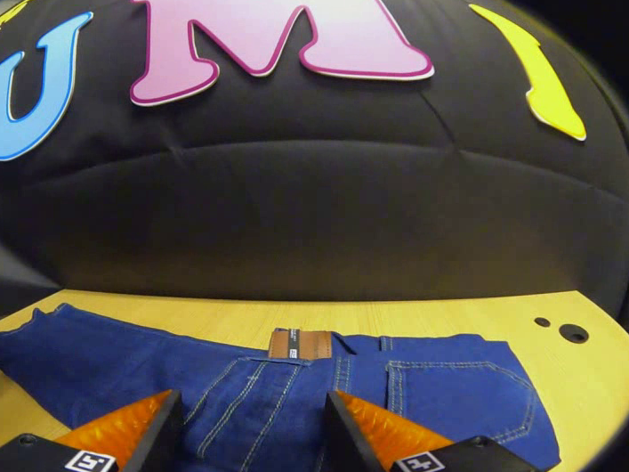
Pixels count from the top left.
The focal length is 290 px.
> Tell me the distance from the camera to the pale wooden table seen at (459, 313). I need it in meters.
0.347 m
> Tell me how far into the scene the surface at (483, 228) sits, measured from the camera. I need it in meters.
0.338 m
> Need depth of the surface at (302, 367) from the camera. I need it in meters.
0.204 m
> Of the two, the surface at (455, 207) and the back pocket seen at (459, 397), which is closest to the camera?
The back pocket seen at (459, 397)
